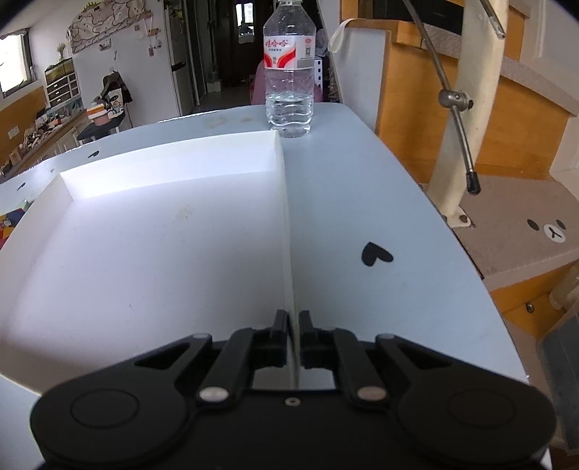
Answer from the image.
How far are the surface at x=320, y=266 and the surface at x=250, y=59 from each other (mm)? 4501 mm
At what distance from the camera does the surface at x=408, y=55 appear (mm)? 285 mm
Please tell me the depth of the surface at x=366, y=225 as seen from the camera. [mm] 237 mm
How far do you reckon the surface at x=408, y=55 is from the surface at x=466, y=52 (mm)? 120 mm
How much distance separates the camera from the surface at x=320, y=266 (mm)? 205 mm
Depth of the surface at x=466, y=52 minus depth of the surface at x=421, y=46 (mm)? -72 mm
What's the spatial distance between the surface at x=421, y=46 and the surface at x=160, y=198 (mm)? 389 mm
